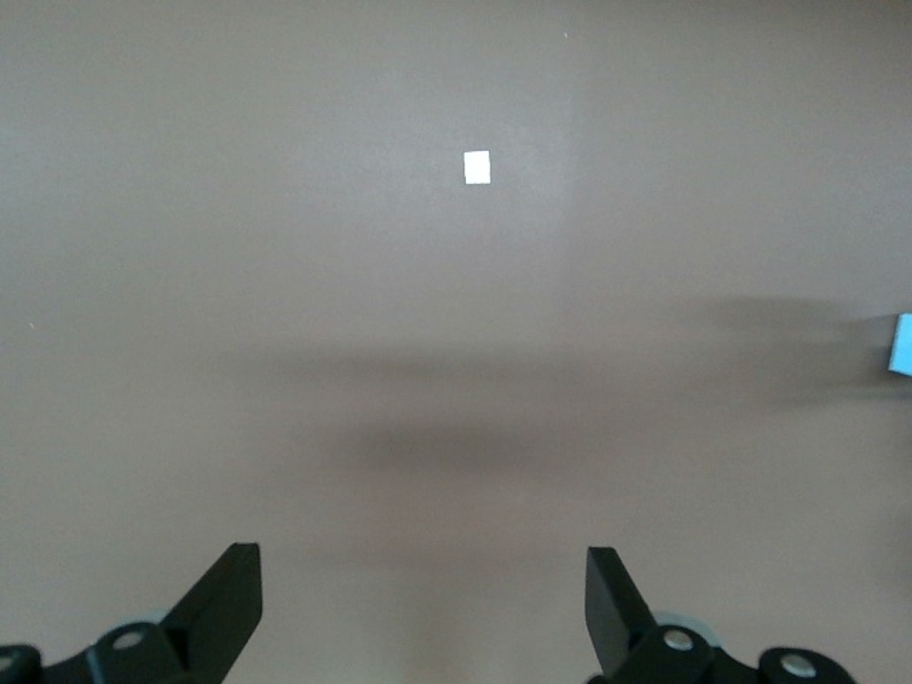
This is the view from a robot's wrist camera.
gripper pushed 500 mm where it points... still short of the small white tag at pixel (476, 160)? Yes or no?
no
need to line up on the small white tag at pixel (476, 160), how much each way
right: 25 mm / up: 209 mm
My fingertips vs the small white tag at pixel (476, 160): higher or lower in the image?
lower
